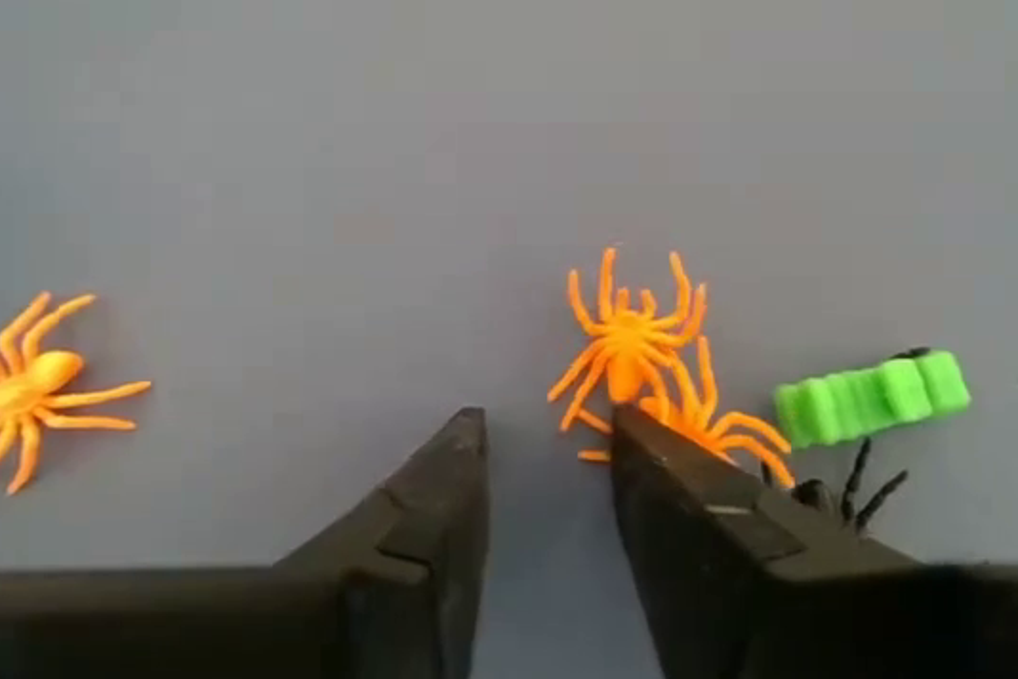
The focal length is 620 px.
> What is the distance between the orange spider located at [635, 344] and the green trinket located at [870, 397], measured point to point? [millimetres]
39 millimetres
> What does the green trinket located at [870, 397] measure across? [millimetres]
11 millimetres
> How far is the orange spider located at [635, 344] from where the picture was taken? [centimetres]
10.5 centimetres
